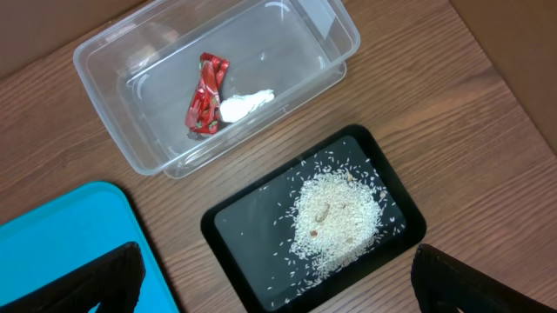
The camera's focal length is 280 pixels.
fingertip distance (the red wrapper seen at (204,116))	33.2 centimeters.
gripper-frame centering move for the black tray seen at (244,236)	Left by 4.8 centimeters and down by 21.3 centimeters.
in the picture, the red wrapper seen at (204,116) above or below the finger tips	Above.
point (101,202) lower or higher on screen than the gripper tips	Higher.
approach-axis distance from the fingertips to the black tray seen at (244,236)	26.1 centimeters.
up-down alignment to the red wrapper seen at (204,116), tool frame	Down by 4.4 centimeters.
